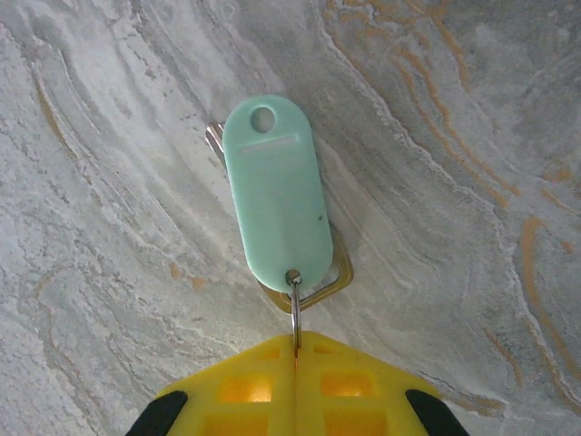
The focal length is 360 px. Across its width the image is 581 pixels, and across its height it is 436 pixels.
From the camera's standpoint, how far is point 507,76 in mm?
76

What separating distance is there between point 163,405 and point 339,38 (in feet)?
0.272

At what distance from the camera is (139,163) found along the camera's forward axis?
98 millimetres

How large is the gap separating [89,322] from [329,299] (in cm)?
7.8

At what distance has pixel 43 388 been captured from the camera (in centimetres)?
12.4

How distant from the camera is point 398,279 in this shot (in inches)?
3.54

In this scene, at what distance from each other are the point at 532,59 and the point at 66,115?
117 mm

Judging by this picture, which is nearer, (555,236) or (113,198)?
(555,236)

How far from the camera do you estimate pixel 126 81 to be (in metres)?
0.093

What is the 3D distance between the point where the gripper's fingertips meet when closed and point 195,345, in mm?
33

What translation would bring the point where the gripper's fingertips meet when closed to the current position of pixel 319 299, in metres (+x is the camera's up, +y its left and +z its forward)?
(0.014, -0.006, 0.002)

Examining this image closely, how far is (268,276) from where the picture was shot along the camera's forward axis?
0.091 metres

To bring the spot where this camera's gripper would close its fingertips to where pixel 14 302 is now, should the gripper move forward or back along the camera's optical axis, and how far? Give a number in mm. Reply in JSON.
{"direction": "forward", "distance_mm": 25}

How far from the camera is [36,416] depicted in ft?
0.417

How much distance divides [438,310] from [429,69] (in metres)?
0.058

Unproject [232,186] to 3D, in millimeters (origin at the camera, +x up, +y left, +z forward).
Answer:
(8, 15, 89)

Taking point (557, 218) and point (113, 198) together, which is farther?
point (113, 198)

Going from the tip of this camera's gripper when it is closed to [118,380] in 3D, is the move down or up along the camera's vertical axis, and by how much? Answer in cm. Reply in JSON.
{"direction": "down", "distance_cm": 1.8}

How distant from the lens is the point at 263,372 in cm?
7.1

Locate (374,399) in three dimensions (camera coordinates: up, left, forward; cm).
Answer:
(-3.1, -1.4, 6.1)

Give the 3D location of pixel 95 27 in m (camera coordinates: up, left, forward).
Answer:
(0.050, 0.051, 0.092)

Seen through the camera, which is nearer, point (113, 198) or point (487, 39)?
point (487, 39)

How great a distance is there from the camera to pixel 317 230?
3.47 inches

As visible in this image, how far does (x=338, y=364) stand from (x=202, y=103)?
70mm

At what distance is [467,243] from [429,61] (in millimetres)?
43
